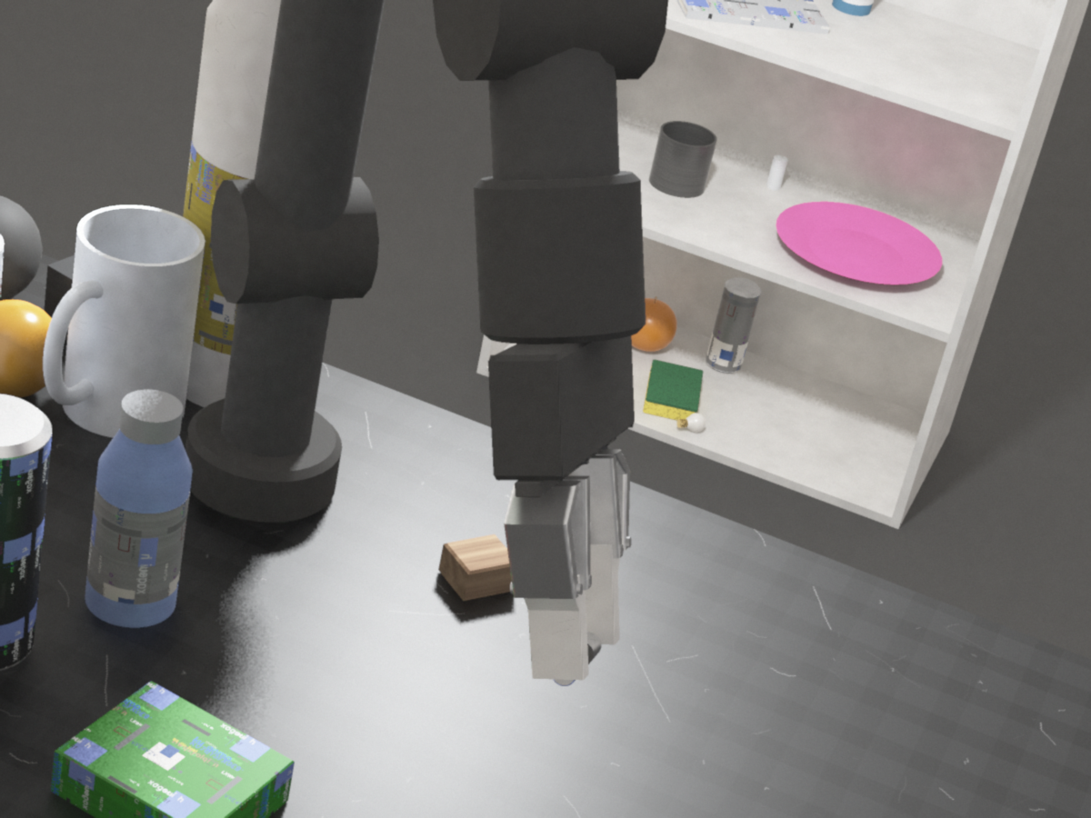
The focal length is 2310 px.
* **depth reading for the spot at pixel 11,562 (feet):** 3.6
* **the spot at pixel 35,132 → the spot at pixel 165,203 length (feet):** 0.9
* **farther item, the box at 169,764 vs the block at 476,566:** block
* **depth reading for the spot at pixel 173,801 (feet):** 3.4
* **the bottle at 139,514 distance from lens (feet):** 3.8
